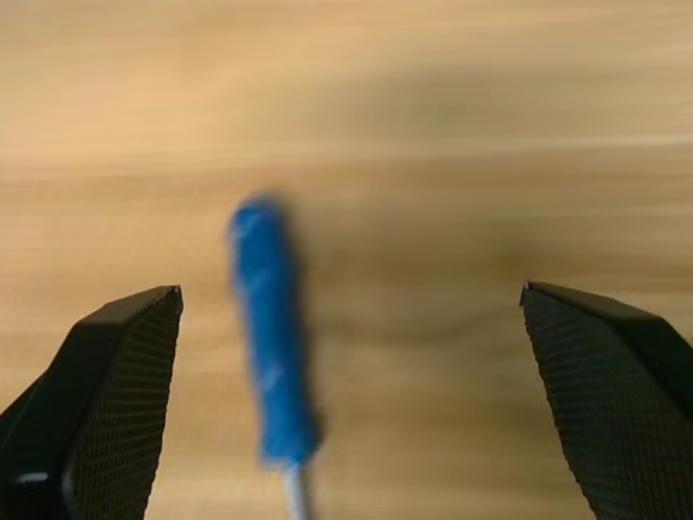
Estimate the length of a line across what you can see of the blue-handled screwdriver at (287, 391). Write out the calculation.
Physical size ≈ 1.6 cm
Opposite edges: (257, 396), (306, 388)
Size in pixels = √((306 - 257)² + (396 - 388)²) = 50 px
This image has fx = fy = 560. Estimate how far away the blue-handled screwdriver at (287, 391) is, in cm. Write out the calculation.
Distance from the camera = focal length · physical size / size in pixels = 560 · 1.6 / 50 = 17.9 cm
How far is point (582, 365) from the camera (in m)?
0.082
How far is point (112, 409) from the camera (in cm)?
6.8
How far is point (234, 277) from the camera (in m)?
0.190
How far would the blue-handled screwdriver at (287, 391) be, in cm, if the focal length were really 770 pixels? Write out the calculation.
Distance from the camera = focal length · physical size / size in pixels = 770 · 1.6 / 50 = 24.6 cm
